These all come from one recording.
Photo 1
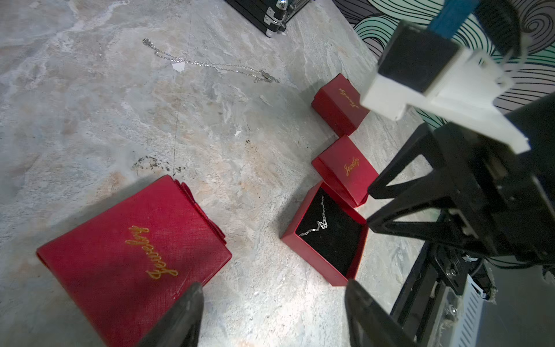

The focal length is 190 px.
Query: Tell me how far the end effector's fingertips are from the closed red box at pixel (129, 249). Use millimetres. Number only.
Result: 107
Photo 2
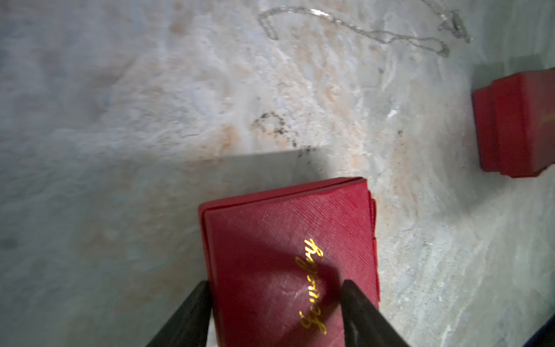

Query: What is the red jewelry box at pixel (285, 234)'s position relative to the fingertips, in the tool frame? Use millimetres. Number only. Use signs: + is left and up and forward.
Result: -5, +26, +6
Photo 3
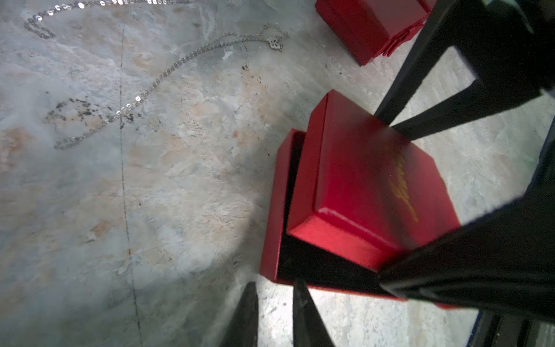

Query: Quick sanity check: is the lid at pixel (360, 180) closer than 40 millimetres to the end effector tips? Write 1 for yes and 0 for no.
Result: 0
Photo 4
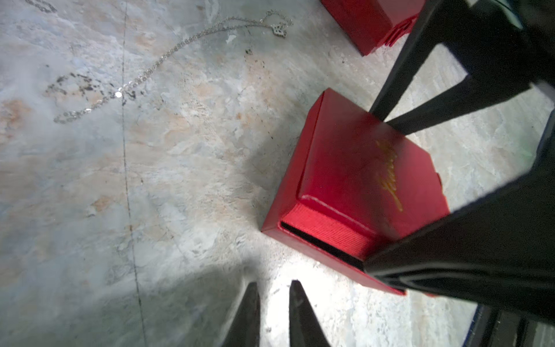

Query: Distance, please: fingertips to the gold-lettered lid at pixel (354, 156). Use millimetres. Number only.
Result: 75
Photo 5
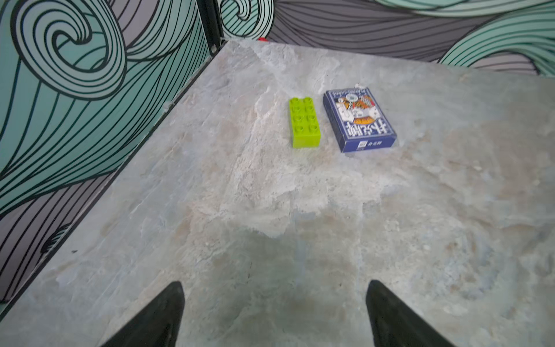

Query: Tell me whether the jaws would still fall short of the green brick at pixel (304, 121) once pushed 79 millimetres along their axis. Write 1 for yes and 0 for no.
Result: 1
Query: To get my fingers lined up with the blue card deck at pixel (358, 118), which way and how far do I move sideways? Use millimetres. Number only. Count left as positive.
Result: -105
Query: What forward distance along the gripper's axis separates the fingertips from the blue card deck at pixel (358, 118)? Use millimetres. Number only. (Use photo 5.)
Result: 181
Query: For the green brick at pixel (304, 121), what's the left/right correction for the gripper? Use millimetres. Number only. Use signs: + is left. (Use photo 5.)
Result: -38
